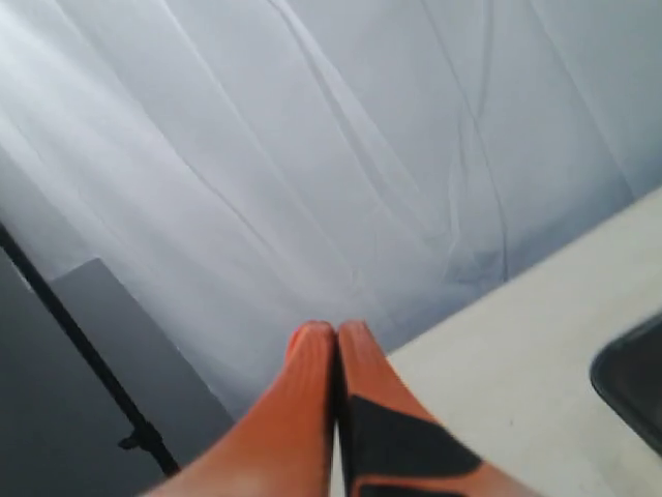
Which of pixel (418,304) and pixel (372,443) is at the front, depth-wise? pixel (372,443)
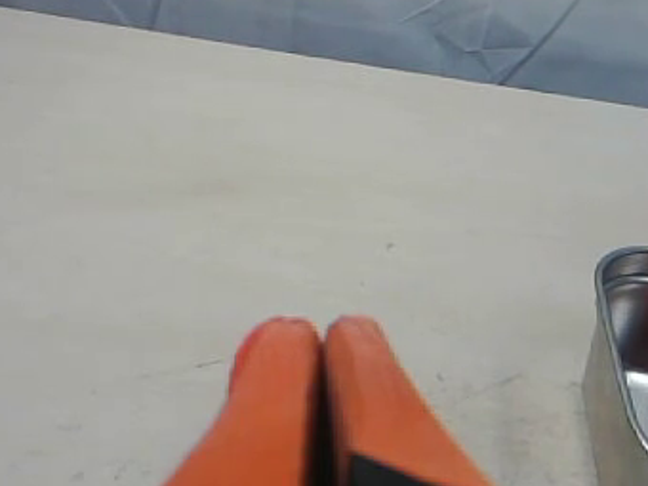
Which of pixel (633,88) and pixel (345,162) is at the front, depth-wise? pixel (345,162)
